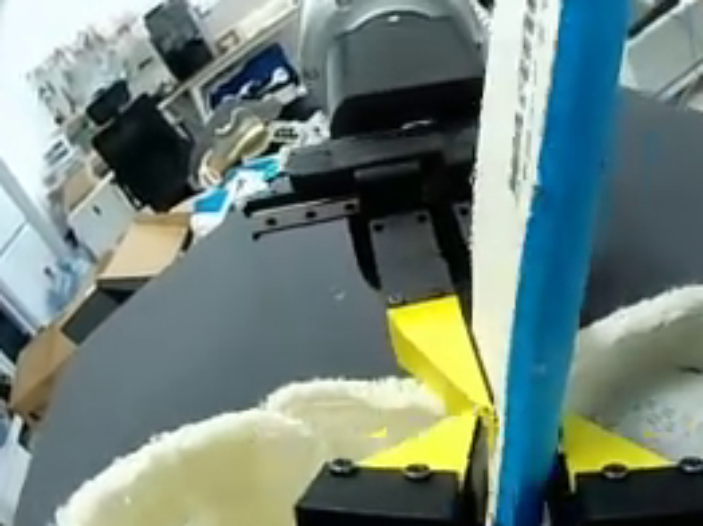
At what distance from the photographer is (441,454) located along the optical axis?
97 mm

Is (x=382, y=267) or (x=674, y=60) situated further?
(x=674, y=60)

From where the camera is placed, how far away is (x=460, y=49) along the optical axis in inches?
8.68

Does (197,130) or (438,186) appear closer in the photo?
(438,186)

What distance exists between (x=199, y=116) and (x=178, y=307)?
3982mm

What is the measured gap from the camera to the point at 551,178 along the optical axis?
0.066 meters

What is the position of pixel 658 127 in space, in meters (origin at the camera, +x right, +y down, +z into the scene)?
(0.183, -0.082, 0.298)

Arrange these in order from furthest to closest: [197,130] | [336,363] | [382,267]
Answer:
[197,130], [336,363], [382,267]

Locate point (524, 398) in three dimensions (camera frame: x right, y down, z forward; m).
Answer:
(0.025, 0.020, 0.079)

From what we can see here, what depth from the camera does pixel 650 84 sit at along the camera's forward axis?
1.481 metres

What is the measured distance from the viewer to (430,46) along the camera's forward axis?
0.735ft

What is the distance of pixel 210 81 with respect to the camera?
4181mm

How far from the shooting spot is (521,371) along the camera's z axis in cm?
7.7

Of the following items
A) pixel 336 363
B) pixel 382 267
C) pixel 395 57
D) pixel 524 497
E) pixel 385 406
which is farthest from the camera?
pixel 336 363

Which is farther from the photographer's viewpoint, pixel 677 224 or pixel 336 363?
pixel 336 363

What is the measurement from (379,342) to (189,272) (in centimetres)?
36.8

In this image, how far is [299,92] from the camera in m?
1.612

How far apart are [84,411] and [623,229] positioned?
53.4cm

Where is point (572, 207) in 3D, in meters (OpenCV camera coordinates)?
(0.027, -0.007, 0.067)

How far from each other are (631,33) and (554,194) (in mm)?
1704

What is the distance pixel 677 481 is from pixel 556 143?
56 mm

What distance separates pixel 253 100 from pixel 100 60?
3.640 m

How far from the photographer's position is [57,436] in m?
0.541
